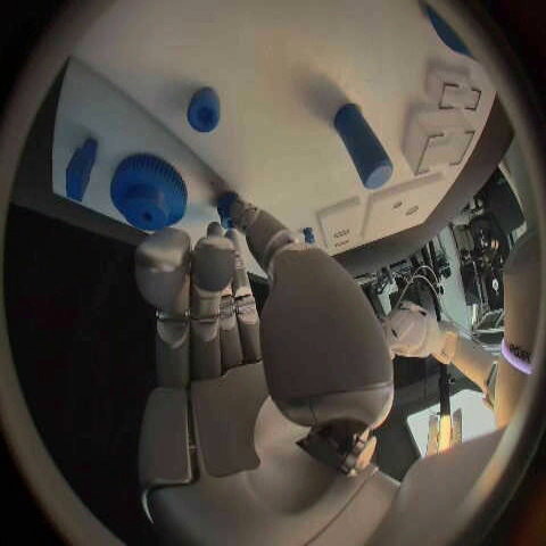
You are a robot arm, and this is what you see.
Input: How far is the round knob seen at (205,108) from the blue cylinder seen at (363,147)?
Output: approx. 66 mm
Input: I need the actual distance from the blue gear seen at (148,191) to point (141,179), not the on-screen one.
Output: approx. 8 mm
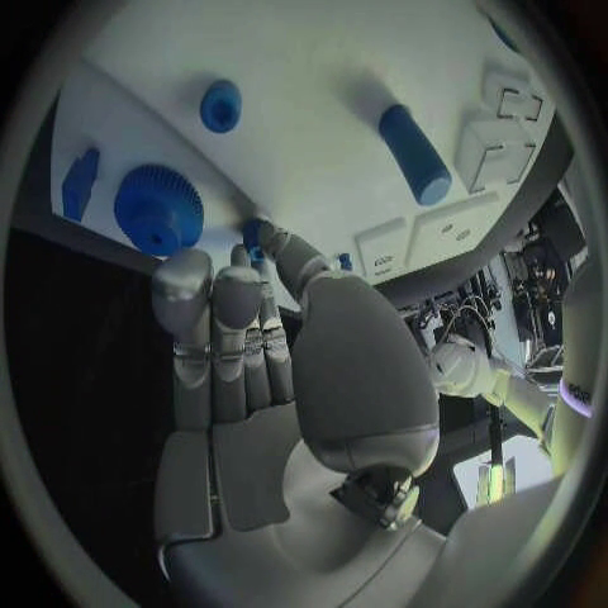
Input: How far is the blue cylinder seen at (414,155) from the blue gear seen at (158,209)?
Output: approx. 122 mm
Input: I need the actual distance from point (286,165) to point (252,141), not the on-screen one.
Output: approx. 21 mm
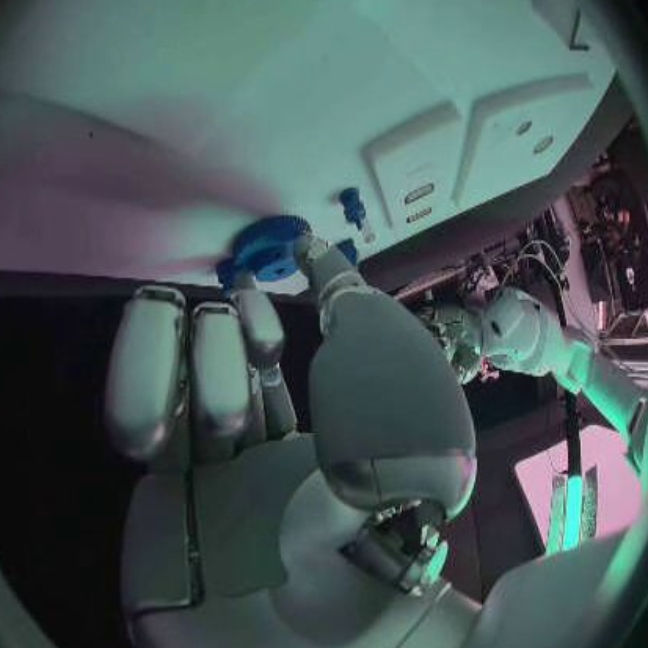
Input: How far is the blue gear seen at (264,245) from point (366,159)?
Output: approx. 73 mm
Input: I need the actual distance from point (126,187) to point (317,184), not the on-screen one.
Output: approx. 95 mm
